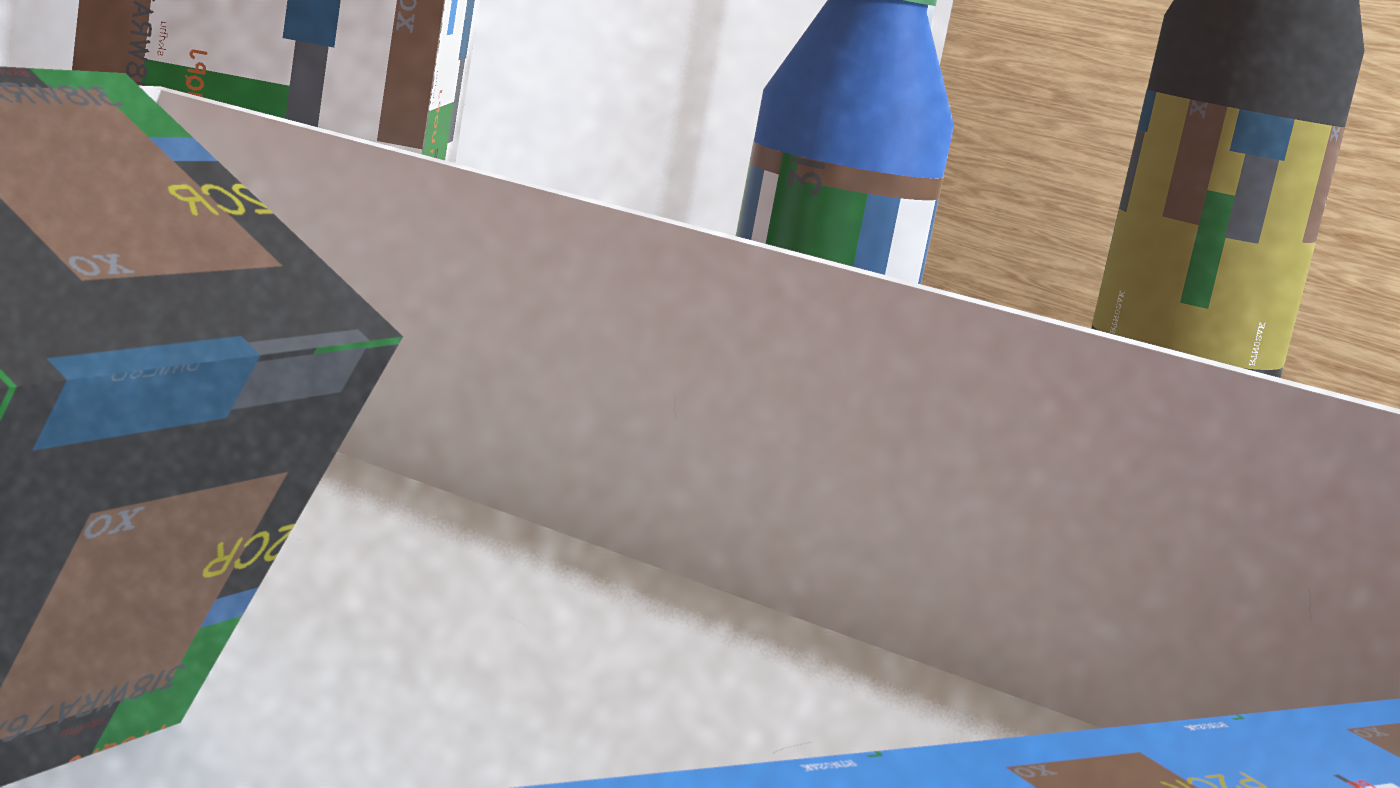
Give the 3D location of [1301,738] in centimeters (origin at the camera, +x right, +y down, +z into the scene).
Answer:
(8.0, 4.6, 24.9)

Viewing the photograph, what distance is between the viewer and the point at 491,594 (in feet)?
1.187

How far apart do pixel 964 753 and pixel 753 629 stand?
0.486ft

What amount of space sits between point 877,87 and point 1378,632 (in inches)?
8.32

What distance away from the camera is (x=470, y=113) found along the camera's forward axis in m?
3.395

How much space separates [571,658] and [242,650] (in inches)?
2.31

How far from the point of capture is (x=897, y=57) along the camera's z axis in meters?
0.486

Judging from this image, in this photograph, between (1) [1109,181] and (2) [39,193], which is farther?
(1) [1109,181]

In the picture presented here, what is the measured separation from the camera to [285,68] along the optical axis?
1.609 ft

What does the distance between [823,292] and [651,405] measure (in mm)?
47

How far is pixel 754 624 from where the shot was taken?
372 millimetres

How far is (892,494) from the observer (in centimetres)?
36.7

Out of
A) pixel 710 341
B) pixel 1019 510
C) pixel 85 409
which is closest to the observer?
pixel 85 409

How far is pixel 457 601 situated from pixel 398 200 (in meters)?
0.107

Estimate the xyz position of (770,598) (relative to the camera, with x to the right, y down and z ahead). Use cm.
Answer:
(1.4, 4.2, 38.3)

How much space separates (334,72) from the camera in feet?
1.608

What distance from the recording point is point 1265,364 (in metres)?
0.566

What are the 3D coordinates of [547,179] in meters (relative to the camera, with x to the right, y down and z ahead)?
(-0.291, -0.410, 3.563)

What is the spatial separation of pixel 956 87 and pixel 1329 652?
3994 mm

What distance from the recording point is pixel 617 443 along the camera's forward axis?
39.8cm

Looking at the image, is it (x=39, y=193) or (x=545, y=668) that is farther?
(x=545, y=668)

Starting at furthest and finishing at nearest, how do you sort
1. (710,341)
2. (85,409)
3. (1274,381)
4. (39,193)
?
(710,341) → (1274,381) → (39,193) → (85,409)

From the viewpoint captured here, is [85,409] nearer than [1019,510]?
Yes
